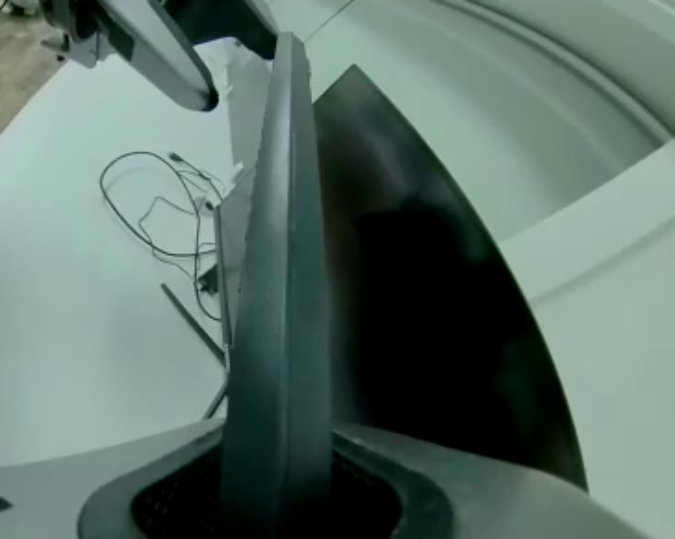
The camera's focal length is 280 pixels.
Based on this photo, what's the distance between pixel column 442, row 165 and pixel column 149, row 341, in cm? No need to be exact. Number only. 48
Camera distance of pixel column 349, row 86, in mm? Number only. 355
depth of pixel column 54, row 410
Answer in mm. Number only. 222
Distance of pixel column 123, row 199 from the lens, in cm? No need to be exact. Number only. 45
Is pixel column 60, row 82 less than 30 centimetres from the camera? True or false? False
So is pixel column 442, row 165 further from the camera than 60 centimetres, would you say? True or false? False
